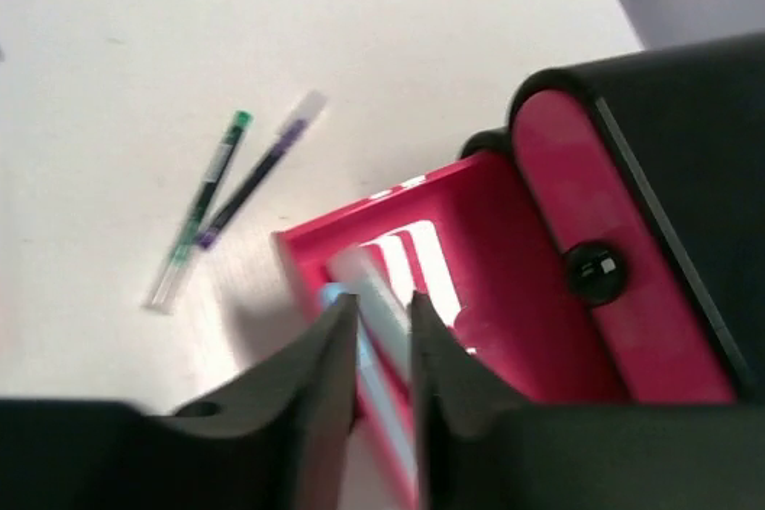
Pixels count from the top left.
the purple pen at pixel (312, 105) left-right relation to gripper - Left
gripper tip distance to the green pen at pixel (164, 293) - 22 cm
